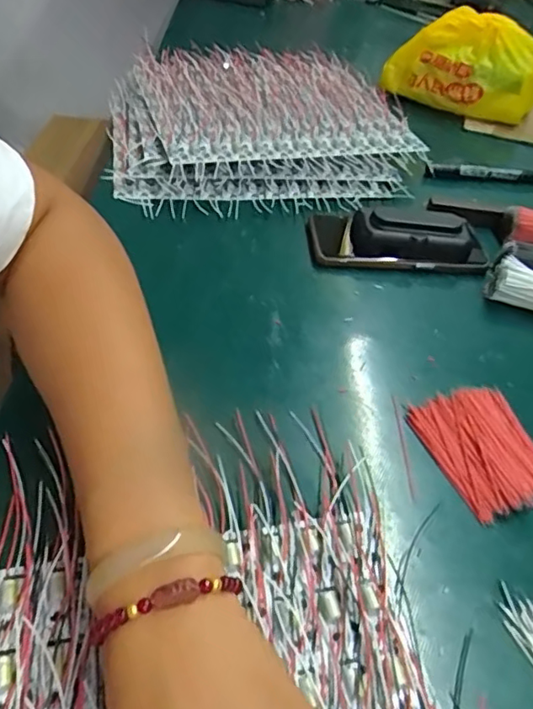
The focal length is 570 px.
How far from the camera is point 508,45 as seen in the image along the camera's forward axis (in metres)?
0.687

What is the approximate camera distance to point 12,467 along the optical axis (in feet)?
1.101

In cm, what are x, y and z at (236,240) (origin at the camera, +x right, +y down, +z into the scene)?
(-2.8, -10.5, 51.8)

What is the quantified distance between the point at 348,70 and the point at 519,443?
54.9cm

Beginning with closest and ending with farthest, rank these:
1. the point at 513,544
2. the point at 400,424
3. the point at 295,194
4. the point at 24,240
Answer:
the point at 24,240
the point at 513,544
the point at 400,424
the point at 295,194

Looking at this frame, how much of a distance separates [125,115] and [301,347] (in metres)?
0.408

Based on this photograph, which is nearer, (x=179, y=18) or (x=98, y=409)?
(x=98, y=409)

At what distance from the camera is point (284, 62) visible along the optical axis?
74.7 centimetres

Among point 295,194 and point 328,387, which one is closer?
point 328,387

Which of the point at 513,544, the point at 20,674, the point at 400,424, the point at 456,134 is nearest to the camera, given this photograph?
the point at 20,674

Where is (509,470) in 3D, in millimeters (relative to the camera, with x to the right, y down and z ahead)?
(155, 74, 370)

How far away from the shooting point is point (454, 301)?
1.652 ft

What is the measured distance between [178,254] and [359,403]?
0.709 ft

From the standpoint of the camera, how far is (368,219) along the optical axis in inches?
20.55

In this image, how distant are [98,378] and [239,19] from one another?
3.246ft

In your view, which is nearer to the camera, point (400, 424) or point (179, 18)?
point (400, 424)

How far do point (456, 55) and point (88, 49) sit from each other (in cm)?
98.6

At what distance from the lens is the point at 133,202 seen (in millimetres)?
546

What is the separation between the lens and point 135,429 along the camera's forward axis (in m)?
0.269

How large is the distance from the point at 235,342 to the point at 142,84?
1.301 feet

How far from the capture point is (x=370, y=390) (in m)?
0.409

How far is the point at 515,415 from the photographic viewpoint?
410 mm

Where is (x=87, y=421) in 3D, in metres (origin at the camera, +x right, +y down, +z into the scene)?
(-0.085, 0.032, 0.271)
